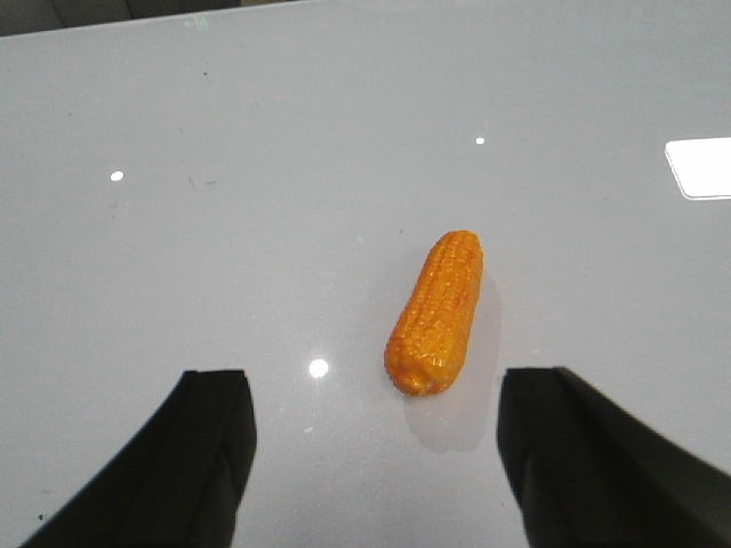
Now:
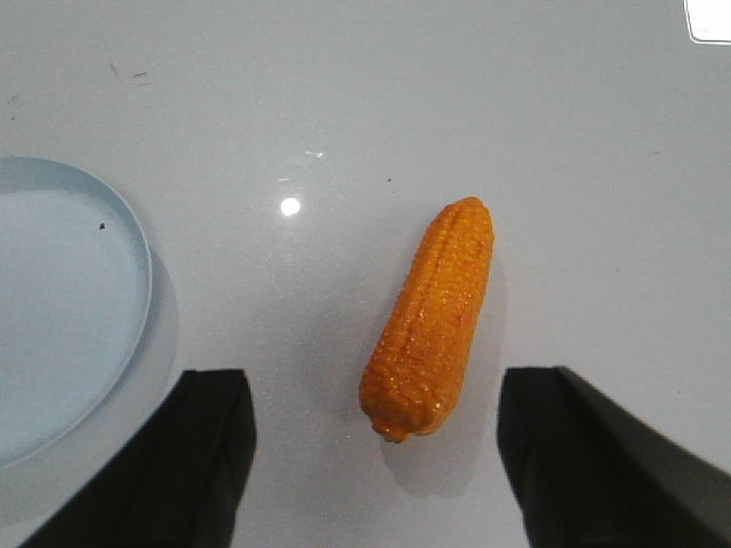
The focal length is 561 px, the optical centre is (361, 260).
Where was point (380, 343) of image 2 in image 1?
[398, 322]
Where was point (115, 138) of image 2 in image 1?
[190, 223]
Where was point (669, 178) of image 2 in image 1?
[620, 211]
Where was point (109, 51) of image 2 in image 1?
[186, 170]
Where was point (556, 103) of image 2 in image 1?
[526, 171]
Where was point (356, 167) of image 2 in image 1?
[375, 225]
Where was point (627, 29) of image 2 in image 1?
[574, 121]
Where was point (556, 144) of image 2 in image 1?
[529, 197]
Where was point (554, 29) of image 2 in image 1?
[519, 126]
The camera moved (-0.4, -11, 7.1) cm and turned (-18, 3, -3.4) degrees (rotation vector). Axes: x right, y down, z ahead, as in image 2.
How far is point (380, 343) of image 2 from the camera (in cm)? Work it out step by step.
In image 1: (398, 322)
Lens distortion: small
Without the rotation = (398, 322) rotated by (18, -3, 3.4) degrees = (370, 145)
Shift in y = 145 - 343 = -198 px
Pixels from centre = 145 - 260 = -115 px
Depth = (focal length * move down - pixels from centre * move ahead) / shift = (561 * (-11) - (-115) * 7.1) / (-198) = (-6171 - (-816.5)) / (-198) = -5354.5 / (-198) = 27.0 cm
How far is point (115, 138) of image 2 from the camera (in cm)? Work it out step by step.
In image 1: (190, 223)
Lens distortion: small
Without the rotation = (190, 223) rotated by (18, -3, 3.4) degrees = (151, 21)
Shift in y = 21 - 138 = -117 px
Pixels from centre = 21 - 260 = -239 px
Depth = (focal length * move down - pixels from centre * move ahead) / shift = (561 * (-11) - (-239) * 7.1) / (-117) = (-6171 - (-1696.9)) / (-117) = -4474.1 / (-117) = 38.2 cm
